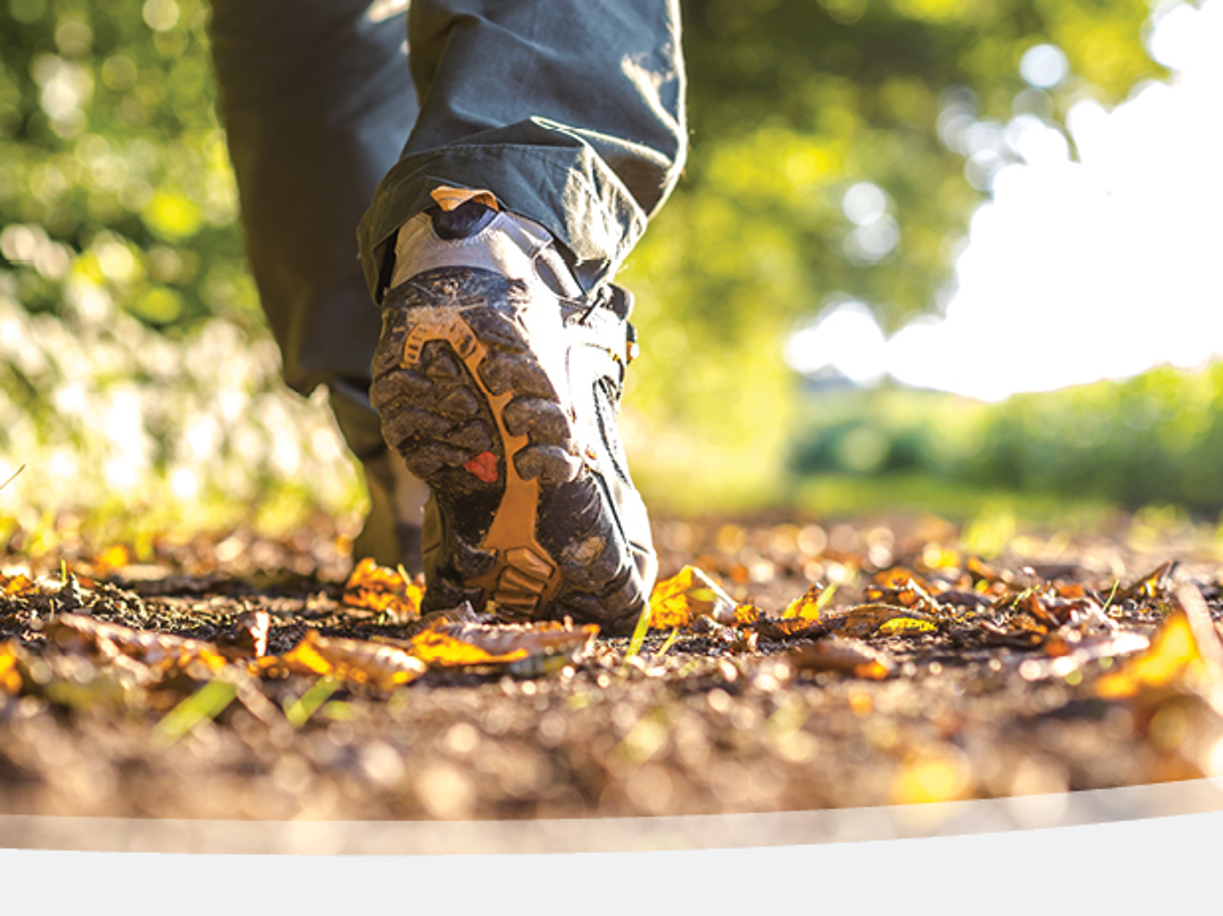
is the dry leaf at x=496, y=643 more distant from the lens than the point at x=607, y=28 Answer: nope
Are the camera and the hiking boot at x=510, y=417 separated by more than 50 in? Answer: nope
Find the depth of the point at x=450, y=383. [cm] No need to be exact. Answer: 68
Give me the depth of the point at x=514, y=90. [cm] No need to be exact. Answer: 76
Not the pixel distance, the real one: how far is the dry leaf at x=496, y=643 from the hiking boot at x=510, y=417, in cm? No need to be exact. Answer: 11
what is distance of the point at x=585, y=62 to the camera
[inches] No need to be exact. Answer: 31
